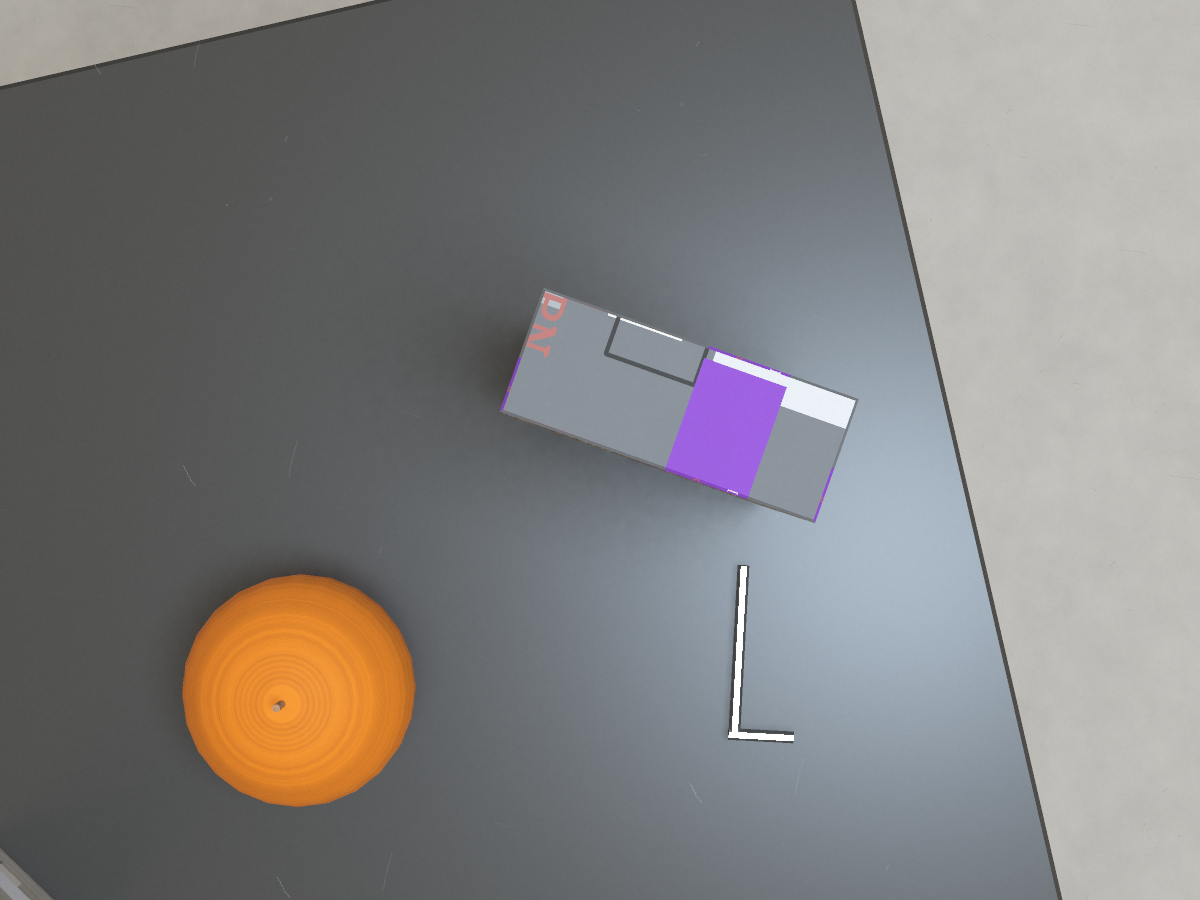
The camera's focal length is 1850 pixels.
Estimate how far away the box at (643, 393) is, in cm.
50.4
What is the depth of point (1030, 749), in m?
1.382
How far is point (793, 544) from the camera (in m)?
0.672
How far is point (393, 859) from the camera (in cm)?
67.2
